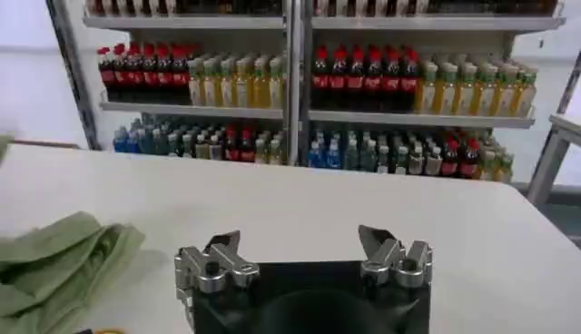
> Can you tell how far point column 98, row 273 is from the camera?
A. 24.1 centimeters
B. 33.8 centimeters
B
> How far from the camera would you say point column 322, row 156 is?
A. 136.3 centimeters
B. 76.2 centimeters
A
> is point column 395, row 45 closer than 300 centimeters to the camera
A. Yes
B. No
A
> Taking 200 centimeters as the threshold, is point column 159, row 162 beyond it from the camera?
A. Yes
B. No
B
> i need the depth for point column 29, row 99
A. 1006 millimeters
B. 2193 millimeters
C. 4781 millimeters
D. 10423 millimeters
B
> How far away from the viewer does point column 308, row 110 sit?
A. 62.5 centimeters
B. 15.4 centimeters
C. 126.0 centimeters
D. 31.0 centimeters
C
